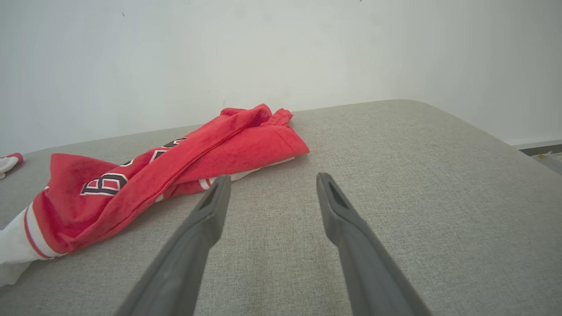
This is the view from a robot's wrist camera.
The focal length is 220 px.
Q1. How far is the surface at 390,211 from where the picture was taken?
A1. 213 millimeters

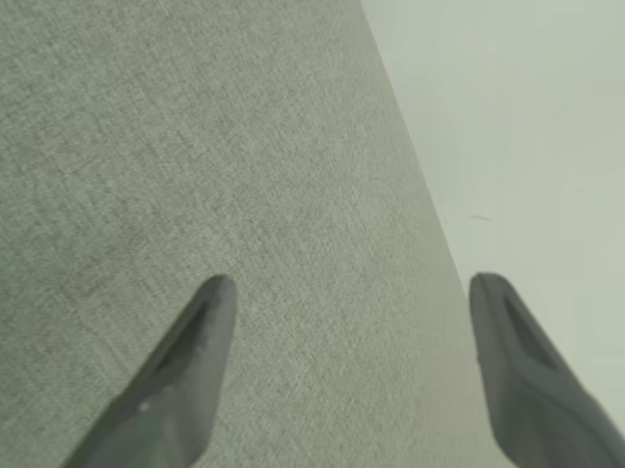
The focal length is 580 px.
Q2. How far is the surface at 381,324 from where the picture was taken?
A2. 292 millimeters

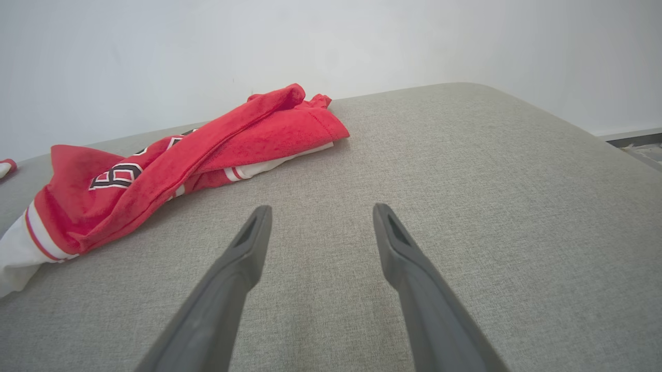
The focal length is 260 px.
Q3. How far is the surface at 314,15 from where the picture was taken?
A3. 545 millimeters

